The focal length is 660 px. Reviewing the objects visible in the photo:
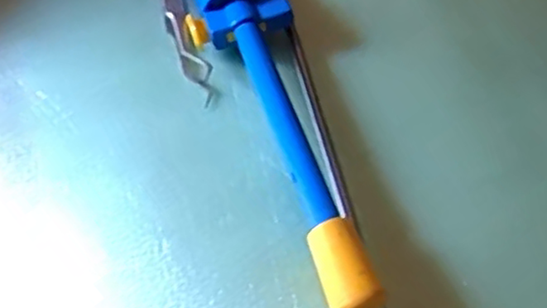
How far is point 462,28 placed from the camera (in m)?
0.336

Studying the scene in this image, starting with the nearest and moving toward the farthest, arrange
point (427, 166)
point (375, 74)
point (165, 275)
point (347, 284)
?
1. point (347, 284)
2. point (165, 275)
3. point (427, 166)
4. point (375, 74)

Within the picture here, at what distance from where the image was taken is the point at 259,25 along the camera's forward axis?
0.995 ft

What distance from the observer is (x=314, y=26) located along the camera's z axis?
32.3 cm

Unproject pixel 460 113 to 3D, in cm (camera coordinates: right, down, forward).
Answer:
(8.7, -1.9, 29.8)

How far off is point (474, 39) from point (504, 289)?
0.142 meters

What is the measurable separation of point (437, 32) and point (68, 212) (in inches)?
7.79

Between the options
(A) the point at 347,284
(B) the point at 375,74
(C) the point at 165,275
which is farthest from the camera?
(B) the point at 375,74

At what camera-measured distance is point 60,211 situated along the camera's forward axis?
268 millimetres

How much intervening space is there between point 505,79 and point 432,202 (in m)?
0.087

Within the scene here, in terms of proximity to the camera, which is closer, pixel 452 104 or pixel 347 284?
pixel 347 284

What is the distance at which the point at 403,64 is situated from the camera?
1.046 ft

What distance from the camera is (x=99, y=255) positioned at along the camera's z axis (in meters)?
0.259

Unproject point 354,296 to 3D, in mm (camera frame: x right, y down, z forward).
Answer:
(28, 49, 222)

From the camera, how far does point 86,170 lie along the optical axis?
277mm

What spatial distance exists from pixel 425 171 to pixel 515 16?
0.393 feet

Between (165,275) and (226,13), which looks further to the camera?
(226,13)

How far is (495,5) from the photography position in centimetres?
34.3

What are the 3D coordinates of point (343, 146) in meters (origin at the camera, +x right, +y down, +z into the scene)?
(0.030, -0.003, 0.282)

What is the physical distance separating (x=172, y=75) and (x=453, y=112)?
0.130 meters

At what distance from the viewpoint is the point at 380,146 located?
0.285 metres

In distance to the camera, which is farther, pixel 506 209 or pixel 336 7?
pixel 336 7
